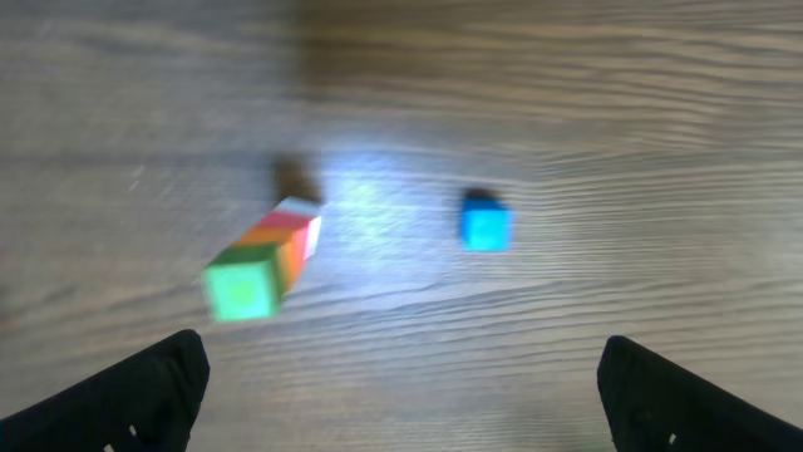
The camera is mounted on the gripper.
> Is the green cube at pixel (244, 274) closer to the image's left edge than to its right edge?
yes
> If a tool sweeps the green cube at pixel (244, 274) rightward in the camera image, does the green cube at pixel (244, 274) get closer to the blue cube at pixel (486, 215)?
yes
